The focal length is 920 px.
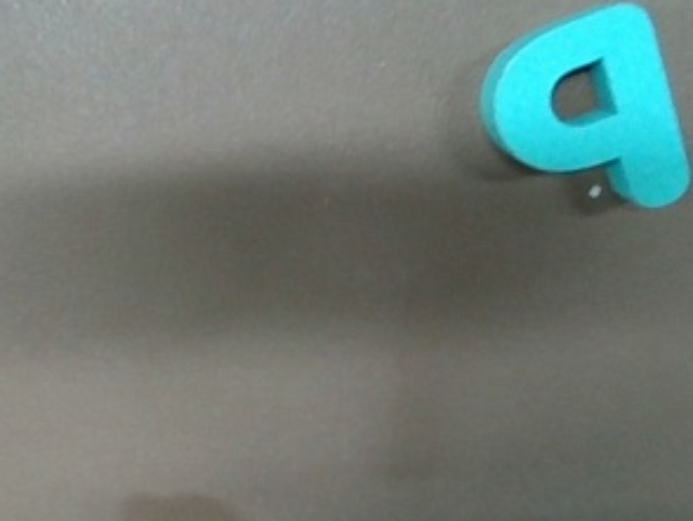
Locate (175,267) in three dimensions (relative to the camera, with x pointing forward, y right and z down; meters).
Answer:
(0.151, -0.029, 0.001)

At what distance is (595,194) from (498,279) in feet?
0.066

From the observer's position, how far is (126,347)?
154 millimetres

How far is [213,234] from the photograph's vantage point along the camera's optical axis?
0.495 feet

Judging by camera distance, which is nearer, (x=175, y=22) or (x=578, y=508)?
(x=175, y=22)

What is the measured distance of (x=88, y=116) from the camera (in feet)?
0.474

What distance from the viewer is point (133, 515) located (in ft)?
0.528

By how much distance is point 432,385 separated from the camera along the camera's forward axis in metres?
0.161

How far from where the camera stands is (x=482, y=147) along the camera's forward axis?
0.500 ft

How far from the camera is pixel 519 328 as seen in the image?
0.524 ft

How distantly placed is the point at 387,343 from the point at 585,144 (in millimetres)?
44

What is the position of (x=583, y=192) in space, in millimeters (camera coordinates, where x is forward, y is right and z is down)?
(156, 37, -11)

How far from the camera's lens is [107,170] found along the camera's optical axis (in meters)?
0.147

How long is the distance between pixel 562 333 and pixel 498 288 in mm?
14

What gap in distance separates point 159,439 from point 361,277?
1.80 inches

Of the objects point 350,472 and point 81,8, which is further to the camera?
point 350,472

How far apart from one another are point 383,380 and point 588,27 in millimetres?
64

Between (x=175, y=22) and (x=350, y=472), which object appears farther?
(x=350, y=472)

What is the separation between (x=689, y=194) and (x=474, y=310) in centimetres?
3.8

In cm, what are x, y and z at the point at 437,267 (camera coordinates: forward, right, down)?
(15.6, 1.4, 0.1)

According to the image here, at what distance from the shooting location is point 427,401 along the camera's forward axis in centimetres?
16.1
